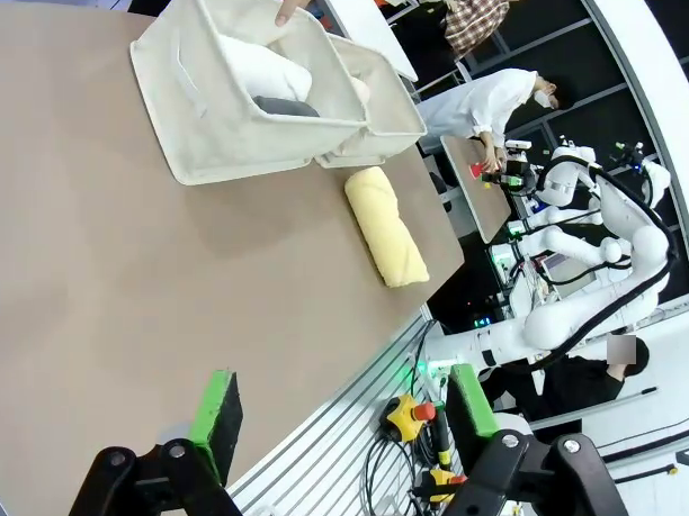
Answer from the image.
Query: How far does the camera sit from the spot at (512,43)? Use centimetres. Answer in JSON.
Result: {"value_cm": 334.3}
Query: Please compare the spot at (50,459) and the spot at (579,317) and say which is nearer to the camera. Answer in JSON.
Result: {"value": "spot at (50,459)"}
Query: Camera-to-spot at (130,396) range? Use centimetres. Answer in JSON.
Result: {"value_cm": 30.7}
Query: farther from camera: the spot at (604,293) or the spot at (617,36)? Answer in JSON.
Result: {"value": "spot at (617,36)"}
